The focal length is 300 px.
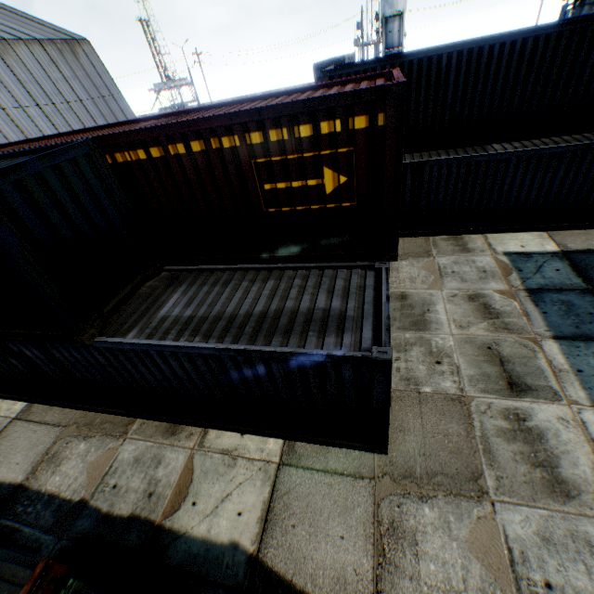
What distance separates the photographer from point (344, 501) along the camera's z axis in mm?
5555

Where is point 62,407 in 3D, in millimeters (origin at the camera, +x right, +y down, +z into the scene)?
(-6664, 3154, 8445)

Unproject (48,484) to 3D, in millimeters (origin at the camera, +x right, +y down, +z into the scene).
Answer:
(-5656, 4281, 6766)

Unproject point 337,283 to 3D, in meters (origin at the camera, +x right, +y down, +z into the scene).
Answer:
(0.81, -0.27, 5.99)

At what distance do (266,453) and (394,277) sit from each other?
7.09 m

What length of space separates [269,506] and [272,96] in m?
8.69

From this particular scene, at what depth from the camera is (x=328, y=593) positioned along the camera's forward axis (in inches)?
183

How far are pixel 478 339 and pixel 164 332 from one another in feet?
25.2

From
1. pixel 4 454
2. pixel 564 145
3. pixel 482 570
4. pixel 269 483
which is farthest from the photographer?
pixel 564 145

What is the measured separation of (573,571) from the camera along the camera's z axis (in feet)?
14.4

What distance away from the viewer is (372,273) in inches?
238

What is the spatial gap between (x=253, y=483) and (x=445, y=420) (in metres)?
4.25

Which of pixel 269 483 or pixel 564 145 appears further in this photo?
pixel 564 145

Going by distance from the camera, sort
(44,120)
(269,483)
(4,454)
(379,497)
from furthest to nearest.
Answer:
(44,120) > (4,454) > (269,483) > (379,497)

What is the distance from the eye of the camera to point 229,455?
6.59m

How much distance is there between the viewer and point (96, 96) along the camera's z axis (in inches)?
1157

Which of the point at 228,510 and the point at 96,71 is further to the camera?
the point at 96,71

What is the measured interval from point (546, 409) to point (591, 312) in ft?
12.2

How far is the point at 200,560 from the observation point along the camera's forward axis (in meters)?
5.24

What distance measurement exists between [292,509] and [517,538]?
3.72 meters

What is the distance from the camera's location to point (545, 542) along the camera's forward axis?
4684mm

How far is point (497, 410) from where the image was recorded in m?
6.37

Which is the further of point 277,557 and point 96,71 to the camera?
point 96,71
